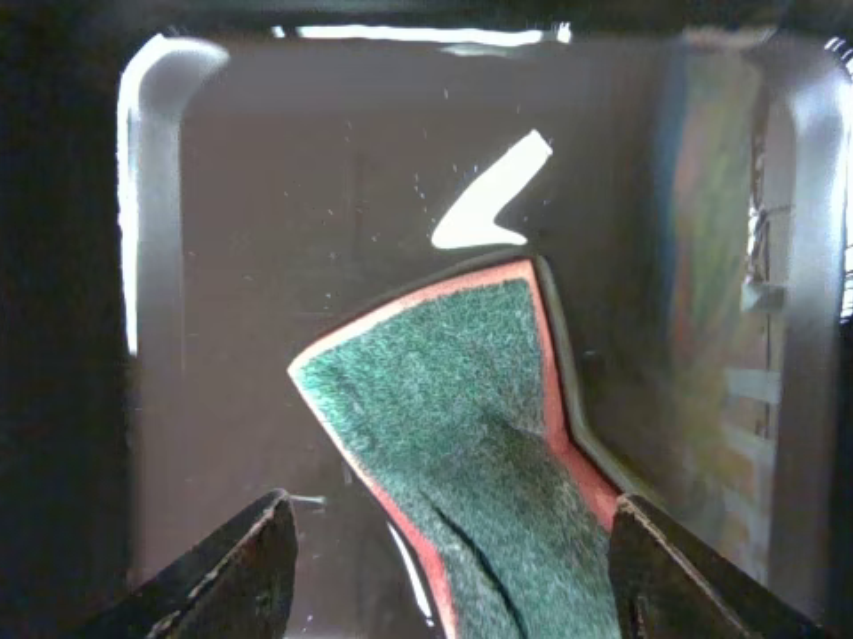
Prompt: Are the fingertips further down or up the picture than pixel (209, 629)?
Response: Up.

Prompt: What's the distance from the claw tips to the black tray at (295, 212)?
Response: 8.2 cm.

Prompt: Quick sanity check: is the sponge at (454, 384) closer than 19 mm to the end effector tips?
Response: No.

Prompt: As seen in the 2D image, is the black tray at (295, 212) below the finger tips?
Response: No.

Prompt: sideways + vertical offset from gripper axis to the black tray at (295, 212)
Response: Left 3.7 cm and up 3.7 cm.

